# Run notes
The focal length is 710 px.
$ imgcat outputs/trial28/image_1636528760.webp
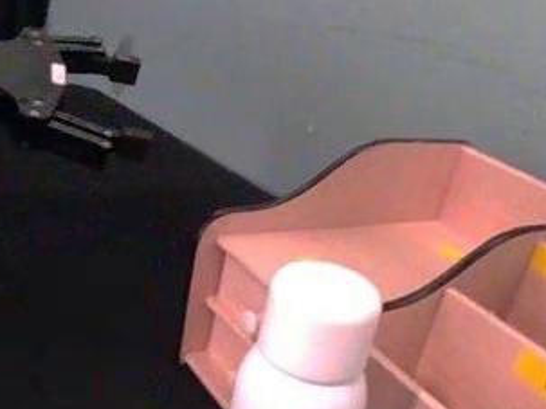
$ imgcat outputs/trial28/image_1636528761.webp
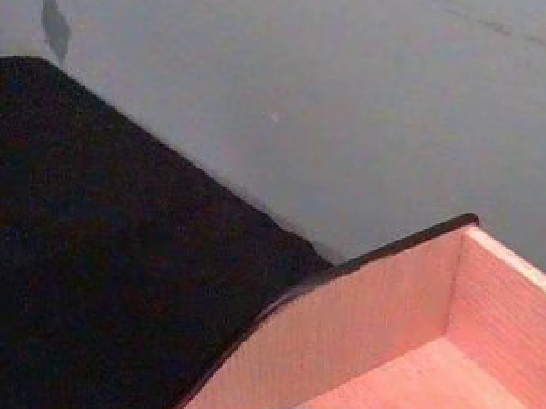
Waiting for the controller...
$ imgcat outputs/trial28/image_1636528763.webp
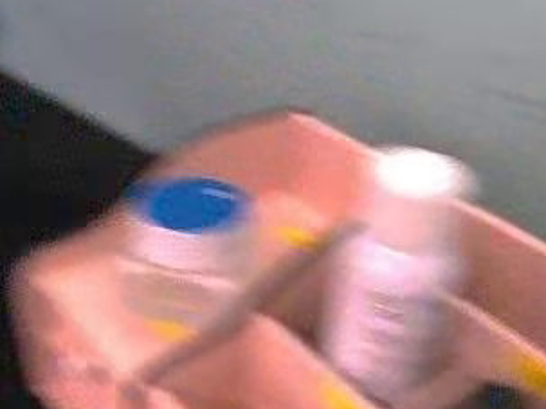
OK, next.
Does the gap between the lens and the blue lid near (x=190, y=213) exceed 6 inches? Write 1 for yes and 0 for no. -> 1
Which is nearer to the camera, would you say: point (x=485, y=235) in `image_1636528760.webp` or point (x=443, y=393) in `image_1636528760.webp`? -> Point (x=443, y=393) in `image_1636528760.webp`
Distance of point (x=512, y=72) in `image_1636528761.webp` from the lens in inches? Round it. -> Approx. 12 inches
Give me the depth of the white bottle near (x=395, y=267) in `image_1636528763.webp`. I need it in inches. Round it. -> Approx. 10 inches
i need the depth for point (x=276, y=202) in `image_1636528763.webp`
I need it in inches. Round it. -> Approx. 18 inches
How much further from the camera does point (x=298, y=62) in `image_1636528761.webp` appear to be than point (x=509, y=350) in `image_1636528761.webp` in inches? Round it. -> Approx. 7 inches
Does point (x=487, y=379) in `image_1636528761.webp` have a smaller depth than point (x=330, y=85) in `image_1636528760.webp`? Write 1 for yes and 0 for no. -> 1
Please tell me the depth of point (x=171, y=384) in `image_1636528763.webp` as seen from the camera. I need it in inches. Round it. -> Approx. 12 inches
